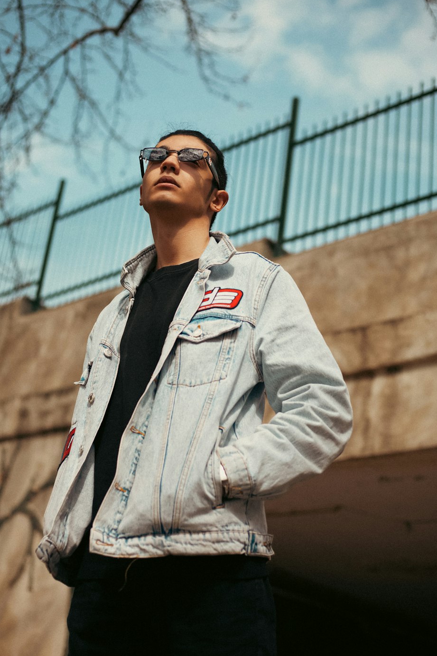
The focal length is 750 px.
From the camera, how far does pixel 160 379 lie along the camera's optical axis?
5.68 feet

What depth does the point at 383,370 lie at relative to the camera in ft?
13.3

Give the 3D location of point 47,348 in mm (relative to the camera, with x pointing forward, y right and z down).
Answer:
(6146, -1399, 164)

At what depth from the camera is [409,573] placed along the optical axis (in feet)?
18.7

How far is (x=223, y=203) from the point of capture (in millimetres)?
2238

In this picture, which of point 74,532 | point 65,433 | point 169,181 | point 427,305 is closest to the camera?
point 74,532

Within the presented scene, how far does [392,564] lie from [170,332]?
4.46 metres

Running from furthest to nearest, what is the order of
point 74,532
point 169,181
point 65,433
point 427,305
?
point 65,433
point 427,305
point 169,181
point 74,532

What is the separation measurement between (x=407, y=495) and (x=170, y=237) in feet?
9.86

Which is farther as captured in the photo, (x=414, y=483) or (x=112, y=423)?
(x=414, y=483)

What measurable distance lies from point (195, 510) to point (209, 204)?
3.26 feet

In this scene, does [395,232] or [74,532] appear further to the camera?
[395,232]

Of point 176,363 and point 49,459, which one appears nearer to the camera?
point 176,363

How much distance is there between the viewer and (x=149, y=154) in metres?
2.16

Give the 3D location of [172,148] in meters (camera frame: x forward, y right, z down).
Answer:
(2.17, -0.13, -0.52)

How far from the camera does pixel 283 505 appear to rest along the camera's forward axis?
496 centimetres

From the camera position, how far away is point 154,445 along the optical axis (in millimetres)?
1621

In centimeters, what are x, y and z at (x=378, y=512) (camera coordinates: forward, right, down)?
(485, 103, 119)

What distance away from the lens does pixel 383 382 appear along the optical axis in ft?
13.3

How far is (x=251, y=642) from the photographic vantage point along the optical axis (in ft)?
4.85

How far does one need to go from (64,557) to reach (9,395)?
4.66m

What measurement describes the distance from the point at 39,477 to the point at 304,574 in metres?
2.37

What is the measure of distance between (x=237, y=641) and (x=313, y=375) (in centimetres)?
57
